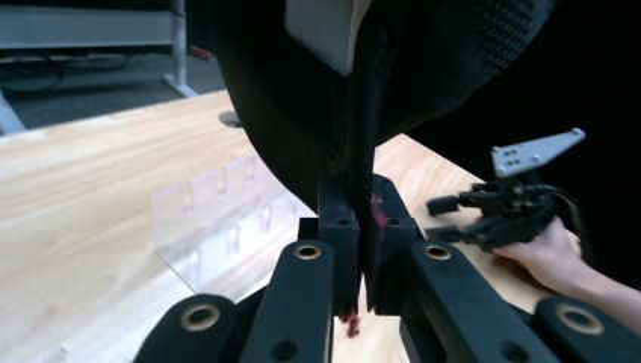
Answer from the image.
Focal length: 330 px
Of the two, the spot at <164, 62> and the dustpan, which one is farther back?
I can't find the dustpan in this picture.

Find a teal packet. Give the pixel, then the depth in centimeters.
I don't see a teal packet.

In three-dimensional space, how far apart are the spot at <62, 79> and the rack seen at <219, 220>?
189 centimeters

